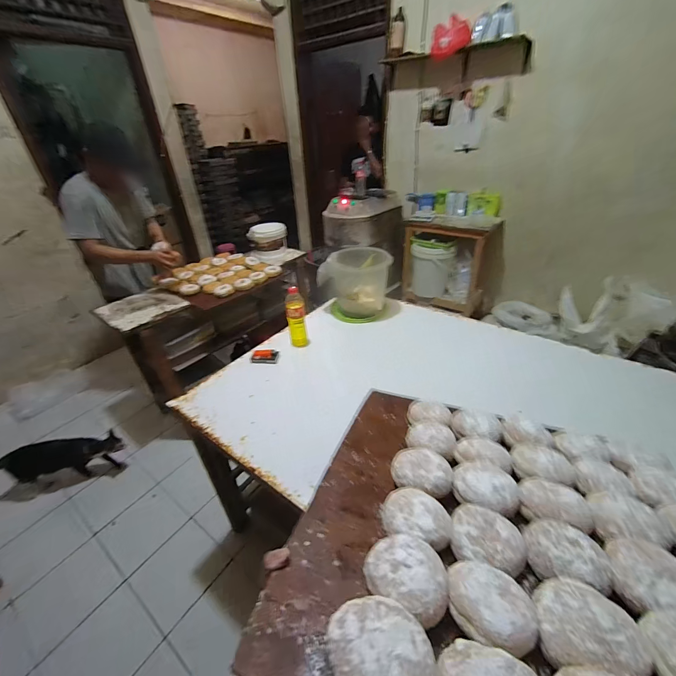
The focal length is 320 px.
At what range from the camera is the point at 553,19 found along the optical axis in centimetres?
147.7

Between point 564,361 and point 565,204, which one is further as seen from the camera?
point 565,204

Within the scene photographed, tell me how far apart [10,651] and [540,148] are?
3.185 metres

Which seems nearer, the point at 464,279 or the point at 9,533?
the point at 9,533

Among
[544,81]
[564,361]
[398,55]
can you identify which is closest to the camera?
[564,361]

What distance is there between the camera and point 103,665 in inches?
41.22

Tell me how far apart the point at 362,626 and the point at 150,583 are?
4.603 ft

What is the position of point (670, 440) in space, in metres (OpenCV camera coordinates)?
(1.147, 0.355, 1.089)

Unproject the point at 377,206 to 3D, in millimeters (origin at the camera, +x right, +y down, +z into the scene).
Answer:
(274, -907, 2178)

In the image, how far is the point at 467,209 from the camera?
6.925 ft

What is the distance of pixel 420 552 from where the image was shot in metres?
0.360

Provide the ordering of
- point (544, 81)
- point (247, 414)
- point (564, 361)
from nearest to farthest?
point (247, 414) → point (564, 361) → point (544, 81)

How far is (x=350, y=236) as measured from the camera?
210.8 centimetres

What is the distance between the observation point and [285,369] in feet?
3.621

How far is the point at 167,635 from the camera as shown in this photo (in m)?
1.096

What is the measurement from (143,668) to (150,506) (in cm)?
58.1

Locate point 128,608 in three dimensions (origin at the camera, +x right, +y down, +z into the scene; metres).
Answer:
(-0.786, 1.011, 1.181)

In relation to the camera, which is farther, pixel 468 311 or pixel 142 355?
pixel 468 311

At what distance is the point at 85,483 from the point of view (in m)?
1.603

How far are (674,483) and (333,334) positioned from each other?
0.972 m

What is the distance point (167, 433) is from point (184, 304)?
833 millimetres

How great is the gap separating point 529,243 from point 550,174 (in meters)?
0.429

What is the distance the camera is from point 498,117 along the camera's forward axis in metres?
1.857
